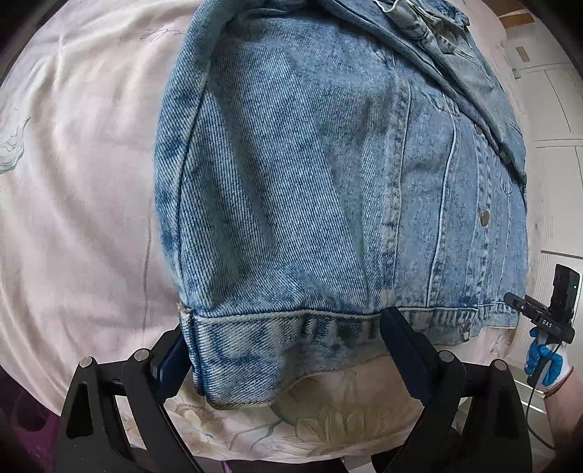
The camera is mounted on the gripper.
depth of pixel (225, 213) (cm):
24.2
pixel (407, 302) camera distance (cm):
36.9
pixel (117, 123) range from camera (cm):
19.7
depth reading for pixel (351, 404) (cm):
38.7
distance between pixel (179, 178) and pixel (117, 123) (cm):
15.5
distance from camera to pixel (179, 178) (cm):
19.6
viewer distance to pixel (170, 163) (cm):
19.1
